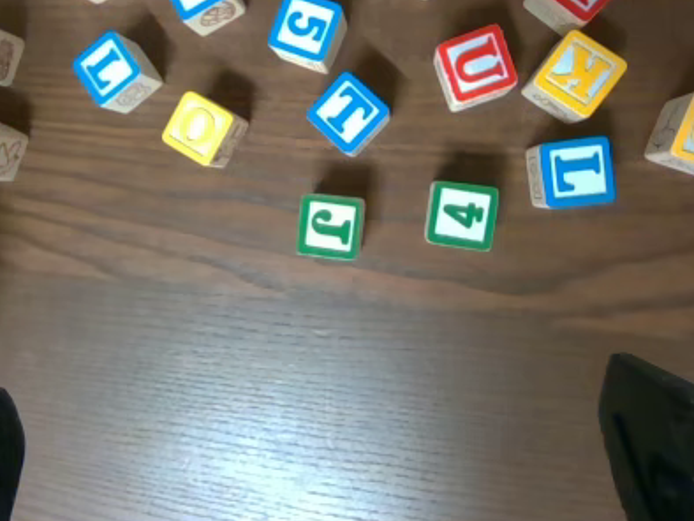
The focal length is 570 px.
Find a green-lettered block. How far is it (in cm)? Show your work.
Position in the image: (333, 213)
Edge pixels: (299, 224), (361, 230)
Span in pixels = √((361 - 299)² + (230 - 224)²) = 62 px
True span ≈ 3.0 cm
Depth = focal length × true span / span in pixels = 570 × 3.0 / 62 = 27.6 cm
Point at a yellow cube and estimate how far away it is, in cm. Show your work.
Position in the image: (575, 80)
Edge pixels: (549, 58), (603, 100)
Span in pixels = √((603 - 549)² + (100 - 58)²) = 68 px
True span ≈ 3.1 cm
Depth = focal length × true span / span in pixels = 570 × 3.1 / 68 = 26.0 cm
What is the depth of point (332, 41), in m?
0.282
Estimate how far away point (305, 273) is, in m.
0.317
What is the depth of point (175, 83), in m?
0.327
